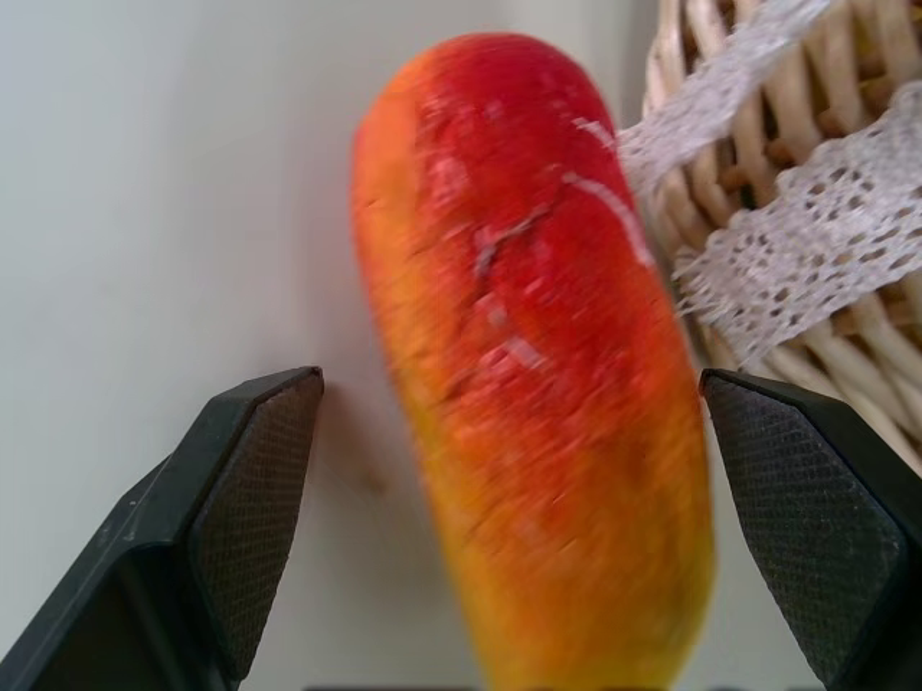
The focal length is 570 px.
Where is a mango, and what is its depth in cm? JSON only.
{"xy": [533, 362], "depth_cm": 7.5}
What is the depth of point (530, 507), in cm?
7.3
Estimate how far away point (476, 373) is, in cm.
7.6
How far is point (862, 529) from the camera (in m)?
0.062
